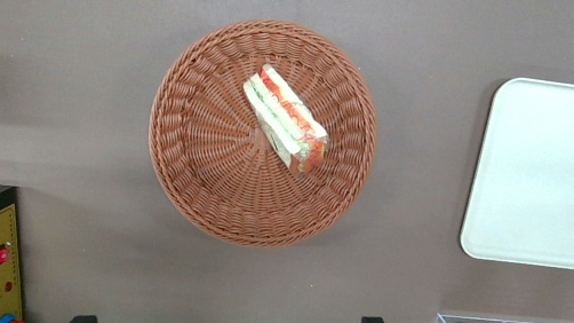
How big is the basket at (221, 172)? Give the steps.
Real size ≈ 28.9 cm
Edge pixels: (150, 133), (375, 133)
Size in pixels = 375 − 150 = 225 px
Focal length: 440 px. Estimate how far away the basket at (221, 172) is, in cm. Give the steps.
Distance from the camera = focal length × real size / size in pixels = 440 × 28.9 / 225 = 56.5 cm
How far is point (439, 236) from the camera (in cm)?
66.2
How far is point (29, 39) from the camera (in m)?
0.593
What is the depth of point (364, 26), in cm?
59.3
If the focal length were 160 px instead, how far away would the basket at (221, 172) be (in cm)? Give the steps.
Distance from the camera = focal length × real size / size in pixels = 160 × 28.9 / 225 = 20.6 cm
